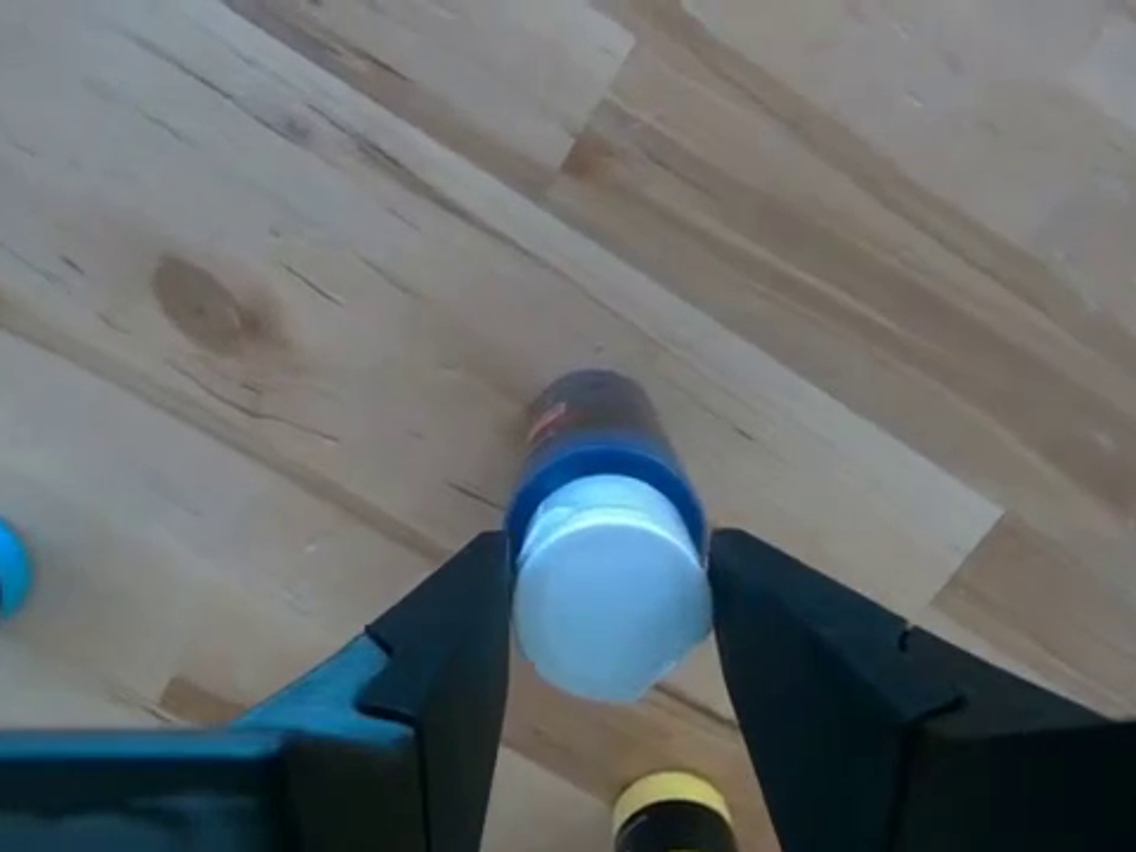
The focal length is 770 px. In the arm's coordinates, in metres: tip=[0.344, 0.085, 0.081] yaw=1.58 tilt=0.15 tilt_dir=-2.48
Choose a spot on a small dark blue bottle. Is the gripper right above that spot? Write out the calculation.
Small dark blue bottle: at (595, 510)
Spot straight below the gripper: (624, 556)
Offset right in the image ≈ -0.005 m
Offset up in the image ≈ 0.008 m
Image right, in the arm's axes = (cos(yaw), sin(yaw)) = (cos(1.58), sin(1.58)) = (-0.009, 1.000)
Image up, in the arm's axes = (-sin(yaw), cos(yaw)) = (-1.000, -0.009)
Move = offset right × image right + offset up × image up = -0.005 × (-0.009, 1.000) + 0.008 × (-1.000, -0.009) = (-0.008, -0.005) m
Goal = tip + move = (0.344, 0.085) + (-0.008, -0.005) = (0.336, 0.080) m
Distance to move = √((-0.008)² + (-0.005)²) = 0.009 m
Lined up (within 0.02 m)? 0.009 < 0.02, so yes
